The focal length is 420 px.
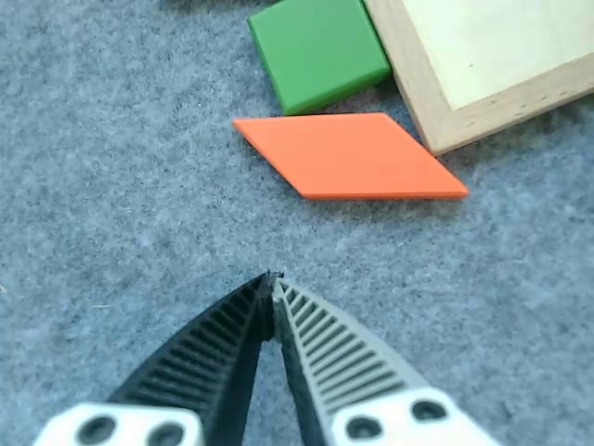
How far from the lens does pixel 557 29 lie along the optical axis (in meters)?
0.12

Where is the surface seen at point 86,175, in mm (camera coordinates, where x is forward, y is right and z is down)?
(153, -77, -18)

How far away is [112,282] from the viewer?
148 millimetres

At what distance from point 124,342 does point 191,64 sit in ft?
0.33

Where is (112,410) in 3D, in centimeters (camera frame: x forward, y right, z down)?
(7.5, -3.3, 3.3)

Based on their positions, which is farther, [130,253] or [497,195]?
[130,253]

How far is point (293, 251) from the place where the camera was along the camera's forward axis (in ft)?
0.45

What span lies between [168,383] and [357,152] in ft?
0.26

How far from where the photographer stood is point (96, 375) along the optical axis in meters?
0.15

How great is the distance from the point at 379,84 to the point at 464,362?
3.52 inches

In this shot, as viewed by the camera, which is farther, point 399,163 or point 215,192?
point 215,192

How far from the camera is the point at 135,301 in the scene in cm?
14.6

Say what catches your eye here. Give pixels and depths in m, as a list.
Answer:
- orange parallelogram (353,158): 0.124 m

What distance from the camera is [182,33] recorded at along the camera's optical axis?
15.0 cm

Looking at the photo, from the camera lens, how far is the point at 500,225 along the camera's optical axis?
125 mm

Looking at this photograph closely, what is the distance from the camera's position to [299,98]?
12.9 centimetres

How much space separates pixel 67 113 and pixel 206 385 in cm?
12.1
